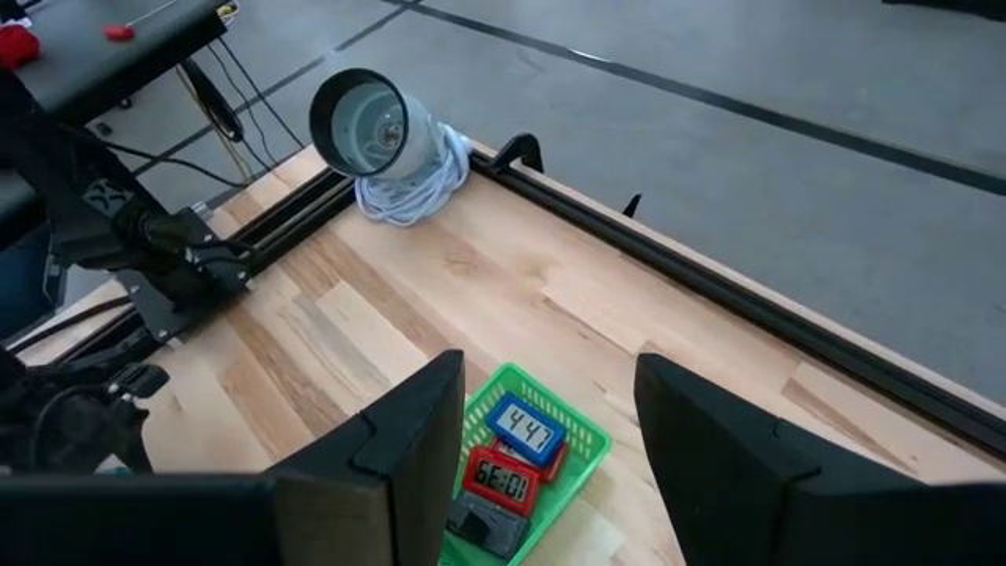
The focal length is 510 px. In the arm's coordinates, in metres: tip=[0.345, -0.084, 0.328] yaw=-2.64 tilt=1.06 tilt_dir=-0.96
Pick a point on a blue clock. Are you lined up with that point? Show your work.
Blue clock: pixel (525, 426)
Where the gripper would land if it went straight down: below the picture
Offset right in the picture ~ -0.055 m
Offset up in the picture ~ 0.128 m
Picture right, in the arm's axes = (cos(yaw), sin(yaw)) = (cos(-2.64), sin(-2.64)) = (-0.877, -0.481)
Picture up, in the arm's axes = (-sin(yaw), cos(yaw)) = (0.481, -0.877)
Move = offset right * picture right + offset up * picture up = -0.055 * (-0.877, -0.481) + 0.128 * (0.481, -0.877) = (0.110, -0.086) m
Target = tip + move = (0.345, -0.084) + (0.110, -0.086) = (0.455, -0.170) m
Length of the move = sqrt(0.110**2 + (-0.086)**2) = 0.140 m
Lined up (within 0.02 m)? 0.140 >= 0.02, so no
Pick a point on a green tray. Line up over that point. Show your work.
Green tray: pixel (588, 439)
Where the gripper would land if it went straight down: below the picture
Offset right in the picture ~ -0.004 m
Offset up in the picture ~ 0.109 m
Picture right, in the arm's axes = (cos(yaw), sin(yaw)) = (cos(-2.64), sin(-2.64)) = (-0.877, -0.481)
Picture up, in the arm's axes = (-sin(yaw), cos(yaw)) = (0.481, -0.877)
Move = offset right * picture right + offset up * picture up = -0.004 * (-0.877, -0.481) + 0.109 * (0.481, -0.877) = (0.056, -0.094) m
Target = tip + move = (0.345, -0.084) + (0.056, -0.094) = (0.401, -0.178) m
Length of the move = sqrt(0.056**2 + (-0.094)**2) = 0.109 m
Already lined up (within 0.02 m)? 0.109 >= 0.02, so no
